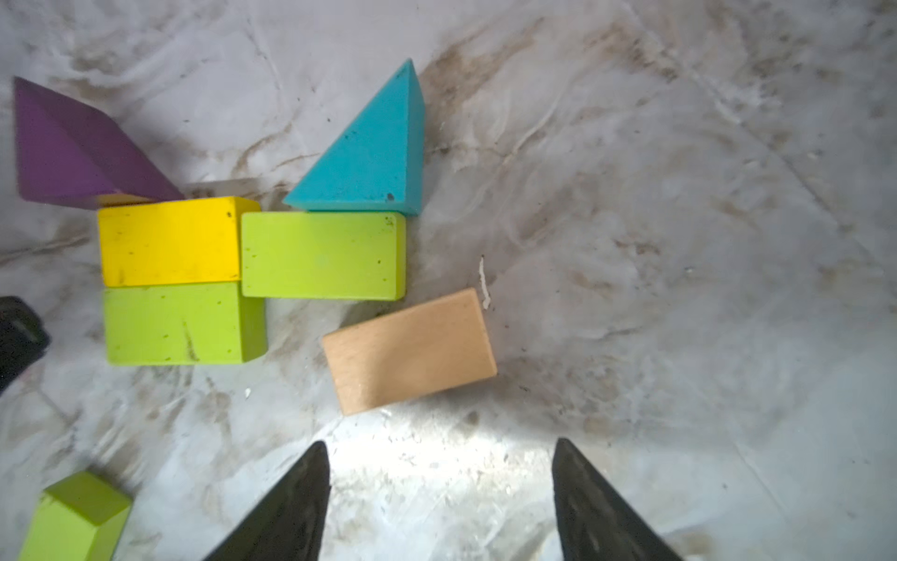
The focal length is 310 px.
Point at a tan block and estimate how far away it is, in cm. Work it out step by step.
Position in the image: (418, 351)
Endpoints: (332, 374), (486, 331)
Span in the image = sqrt((486 - 332)^2 + (374 - 331)^2) = 160 px
True span ≈ 5.8 cm
Depth = focal length * true span / span in the image = 310 * 5.8 / 160 = 11.2 cm
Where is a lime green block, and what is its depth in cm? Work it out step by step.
Position in the image: (169, 324)
Endpoints: (105, 329), (264, 320)
Span in the image = sqrt((264 - 105)^2 + (329 - 320)^2) = 159 px
True span ≈ 6.2 cm
Depth = focal length * true span / span in the image = 310 * 6.2 / 159 = 12.1 cm
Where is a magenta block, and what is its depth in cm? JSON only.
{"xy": [82, 166], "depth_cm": 10.7}
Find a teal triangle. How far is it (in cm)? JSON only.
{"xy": [366, 174], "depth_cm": 9.7}
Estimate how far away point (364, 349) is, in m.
0.114
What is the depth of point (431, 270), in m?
0.125
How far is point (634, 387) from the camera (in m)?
0.117
